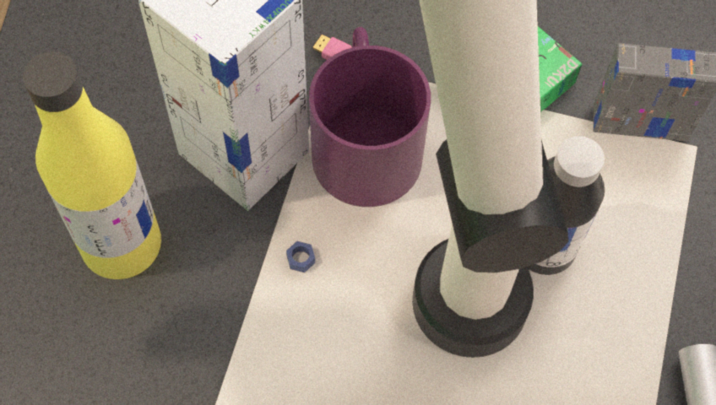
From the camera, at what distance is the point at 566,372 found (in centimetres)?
80.0

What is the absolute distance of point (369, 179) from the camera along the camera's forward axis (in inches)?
32.04

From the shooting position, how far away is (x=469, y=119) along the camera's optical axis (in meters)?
0.529

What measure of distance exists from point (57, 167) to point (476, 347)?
0.306m

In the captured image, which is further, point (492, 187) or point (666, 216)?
point (666, 216)

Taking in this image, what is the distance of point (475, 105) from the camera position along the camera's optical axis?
0.515 m

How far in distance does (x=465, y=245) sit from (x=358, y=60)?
23.3 centimetres

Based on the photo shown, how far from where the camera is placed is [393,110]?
2.877 ft

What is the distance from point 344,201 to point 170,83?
0.167 meters

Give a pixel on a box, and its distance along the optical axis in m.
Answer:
(654, 92), 0.827 m

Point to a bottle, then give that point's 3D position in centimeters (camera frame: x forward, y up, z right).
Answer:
(90,172), at (69.3, 1.8, -16.4)

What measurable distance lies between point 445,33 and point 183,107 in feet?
1.153

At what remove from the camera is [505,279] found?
72.3cm

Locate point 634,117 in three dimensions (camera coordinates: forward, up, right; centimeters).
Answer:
(86.1, 6.5, 21.1)

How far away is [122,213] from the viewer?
2.441ft

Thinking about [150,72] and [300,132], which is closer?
[300,132]

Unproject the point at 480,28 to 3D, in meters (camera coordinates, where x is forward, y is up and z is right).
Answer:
(0.456, 0.070, 0.049)

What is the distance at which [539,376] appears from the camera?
2.620 feet

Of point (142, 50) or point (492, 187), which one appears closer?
point (492, 187)
